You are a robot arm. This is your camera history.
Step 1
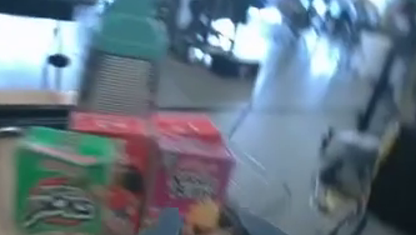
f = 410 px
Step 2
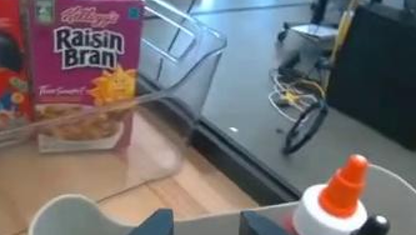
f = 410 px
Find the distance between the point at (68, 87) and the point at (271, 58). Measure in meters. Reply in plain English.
The actual distance between the point at (68, 87) and the point at (271, 58) is close to 2.70 m.

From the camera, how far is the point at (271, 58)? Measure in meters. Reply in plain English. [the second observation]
Along the camera's viewing axis, the point at (271, 58) is 2.90 m out.

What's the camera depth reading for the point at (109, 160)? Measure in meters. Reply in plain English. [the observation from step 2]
The distance between the lens and the point at (109, 160) is 0.32 m.

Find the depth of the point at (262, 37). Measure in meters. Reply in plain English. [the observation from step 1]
The point at (262, 37) is at a depth of 4.39 m.

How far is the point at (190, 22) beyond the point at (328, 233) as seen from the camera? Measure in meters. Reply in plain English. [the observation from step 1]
The depth gap between the point at (328, 233) and the farther point at (190, 22) is 2.07 m.

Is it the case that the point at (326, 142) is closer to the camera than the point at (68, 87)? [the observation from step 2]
no

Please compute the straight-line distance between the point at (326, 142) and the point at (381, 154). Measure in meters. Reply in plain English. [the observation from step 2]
The direct distance between the point at (326, 142) and the point at (381, 154) works out to 0.29 m.

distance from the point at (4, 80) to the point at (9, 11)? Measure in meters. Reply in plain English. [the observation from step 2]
The segment joining the point at (4, 80) and the point at (9, 11) has a length of 0.05 m.

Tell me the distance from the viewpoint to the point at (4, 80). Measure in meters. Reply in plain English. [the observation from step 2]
Judging by eye, the point at (4, 80) is 0.28 m from the camera.

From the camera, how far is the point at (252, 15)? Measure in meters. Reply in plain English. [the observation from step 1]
The point at (252, 15) has a depth from the camera of 4.31 m.

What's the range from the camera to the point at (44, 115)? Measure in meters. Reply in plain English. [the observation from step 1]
The point at (44, 115) has a depth from the camera of 0.62 m.

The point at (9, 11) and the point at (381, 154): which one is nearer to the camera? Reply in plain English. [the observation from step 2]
When the point at (9, 11) and the point at (381, 154) are compared by distance to the camera, the closer is the point at (9, 11).

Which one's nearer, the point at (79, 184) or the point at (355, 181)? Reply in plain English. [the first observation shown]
Of the two, the point at (79, 184) and the point at (355, 181), the one nearest the camera is the point at (79, 184).

